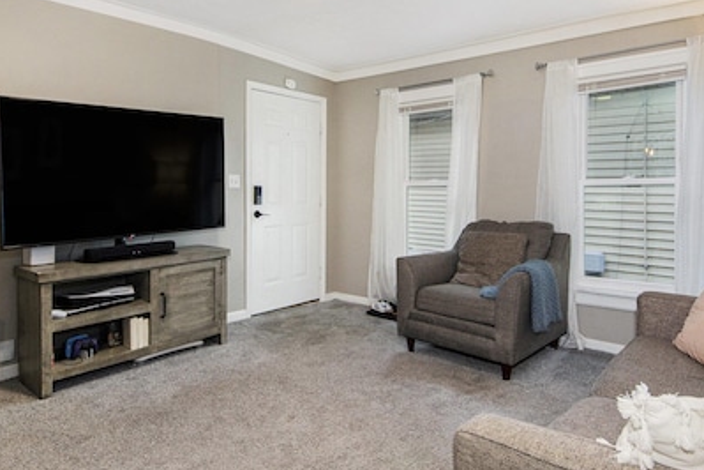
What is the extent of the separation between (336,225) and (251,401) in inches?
106

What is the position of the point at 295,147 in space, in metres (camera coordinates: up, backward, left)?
(0.87, -4.88, 0.56)

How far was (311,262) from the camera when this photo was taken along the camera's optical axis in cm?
522

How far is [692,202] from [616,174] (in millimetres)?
549

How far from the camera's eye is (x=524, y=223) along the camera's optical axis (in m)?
3.84

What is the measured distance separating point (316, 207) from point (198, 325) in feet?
6.36

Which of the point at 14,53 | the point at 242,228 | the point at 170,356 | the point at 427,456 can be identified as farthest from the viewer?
the point at 242,228

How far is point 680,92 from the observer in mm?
3376

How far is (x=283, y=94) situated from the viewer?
15.4ft

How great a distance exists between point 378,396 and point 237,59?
296 centimetres

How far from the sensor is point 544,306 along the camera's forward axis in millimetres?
3267

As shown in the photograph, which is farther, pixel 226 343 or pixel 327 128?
pixel 327 128

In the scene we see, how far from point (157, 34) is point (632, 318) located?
4.05 metres

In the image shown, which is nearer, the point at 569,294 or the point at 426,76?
the point at 569,294

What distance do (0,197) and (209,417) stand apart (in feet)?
5.44

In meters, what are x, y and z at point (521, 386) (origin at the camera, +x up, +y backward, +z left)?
(-0.89, -3.15, -1.02)

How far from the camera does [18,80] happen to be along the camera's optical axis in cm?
301

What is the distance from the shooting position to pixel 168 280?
3.44 m

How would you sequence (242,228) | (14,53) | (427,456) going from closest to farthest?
(427,456)
(14,53)
(242,228)

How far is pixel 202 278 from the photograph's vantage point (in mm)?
3671

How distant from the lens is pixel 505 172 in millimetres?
4142

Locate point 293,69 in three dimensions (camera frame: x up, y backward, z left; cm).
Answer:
(162, -476, 57)

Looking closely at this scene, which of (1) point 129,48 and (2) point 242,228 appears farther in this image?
(2) point 242,228
